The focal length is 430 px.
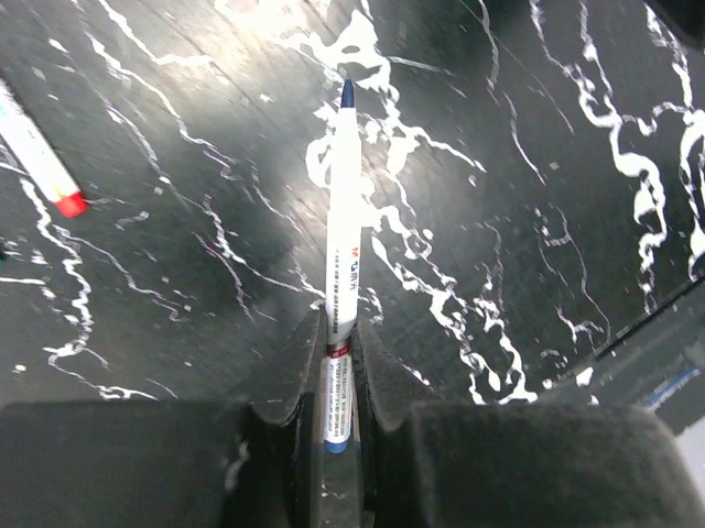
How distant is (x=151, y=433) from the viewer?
3.2 centimetres

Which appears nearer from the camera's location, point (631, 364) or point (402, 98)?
point (402, 98)

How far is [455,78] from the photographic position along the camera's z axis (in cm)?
20.1

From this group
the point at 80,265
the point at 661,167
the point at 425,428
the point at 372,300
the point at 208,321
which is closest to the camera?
the point at 425,428

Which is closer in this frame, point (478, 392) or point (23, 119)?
point (23, 119)

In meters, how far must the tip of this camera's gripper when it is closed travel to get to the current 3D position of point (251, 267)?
0.07

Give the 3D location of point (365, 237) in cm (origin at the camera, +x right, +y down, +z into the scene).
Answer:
(1.0, -1.5, 21.4)

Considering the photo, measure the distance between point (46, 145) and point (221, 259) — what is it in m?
0.08

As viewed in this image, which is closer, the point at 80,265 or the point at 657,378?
the point at 80,265

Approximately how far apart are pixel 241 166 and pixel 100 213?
0.06 meters

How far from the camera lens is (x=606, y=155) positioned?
0.24m

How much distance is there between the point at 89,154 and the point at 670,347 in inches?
14.72

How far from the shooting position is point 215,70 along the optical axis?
17.4cm

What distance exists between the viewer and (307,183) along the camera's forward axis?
19.8 centimetres

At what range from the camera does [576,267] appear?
25.7 cm

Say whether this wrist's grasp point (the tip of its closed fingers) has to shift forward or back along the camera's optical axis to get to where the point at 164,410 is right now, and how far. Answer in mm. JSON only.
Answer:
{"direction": "back", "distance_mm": 116}

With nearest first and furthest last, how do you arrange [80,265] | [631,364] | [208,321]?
[80,265]
[208,321]
[631,364]

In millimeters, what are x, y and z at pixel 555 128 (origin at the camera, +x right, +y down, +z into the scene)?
(110, -72, 224)

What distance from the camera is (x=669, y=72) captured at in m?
0.23

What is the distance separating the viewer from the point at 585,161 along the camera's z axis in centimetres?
23.5

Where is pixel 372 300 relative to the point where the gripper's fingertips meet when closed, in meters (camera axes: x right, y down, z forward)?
(0.016, -0.001, 0.077)

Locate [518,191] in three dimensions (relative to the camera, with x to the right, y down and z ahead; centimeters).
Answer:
(9.2, -4.0, 23.0)

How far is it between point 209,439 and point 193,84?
173 millimetres

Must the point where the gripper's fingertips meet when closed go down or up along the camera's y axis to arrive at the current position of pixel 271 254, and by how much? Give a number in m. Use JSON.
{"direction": "up", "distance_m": 0.025}

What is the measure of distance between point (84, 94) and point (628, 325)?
1.083 ft

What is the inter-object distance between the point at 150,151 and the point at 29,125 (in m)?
0.04

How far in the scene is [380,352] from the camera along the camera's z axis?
0.346 ft
